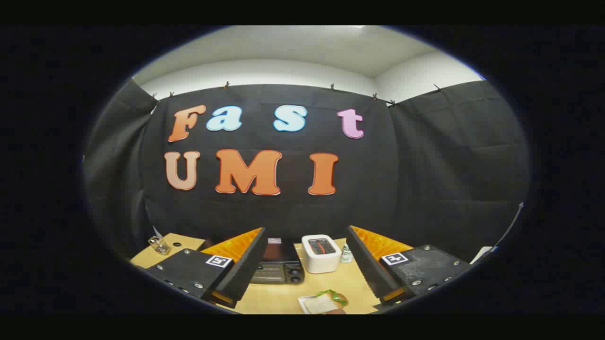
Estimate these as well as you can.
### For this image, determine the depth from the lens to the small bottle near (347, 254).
21.7 inches.

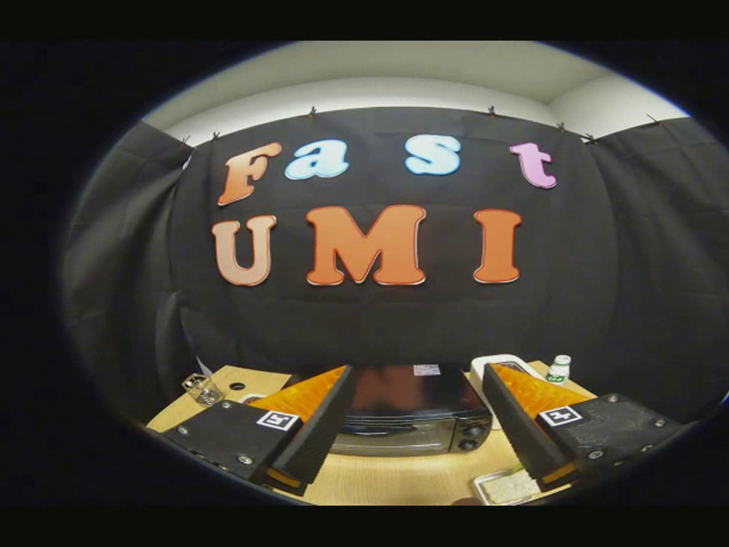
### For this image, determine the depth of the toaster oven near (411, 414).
12.3 inches.

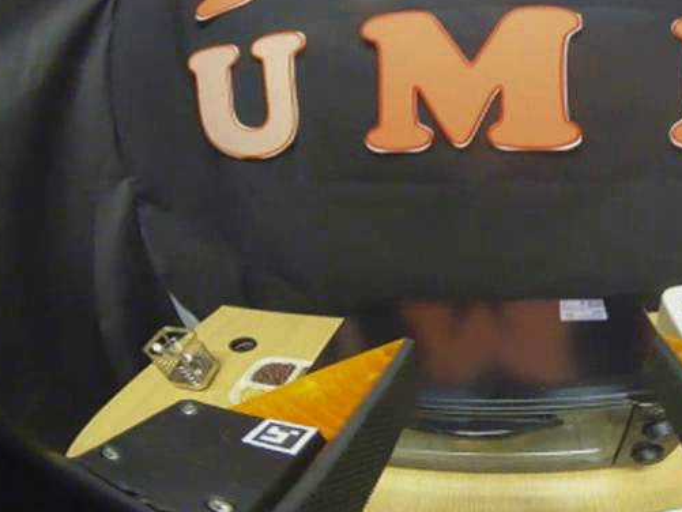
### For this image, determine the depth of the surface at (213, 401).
27.7 inches.

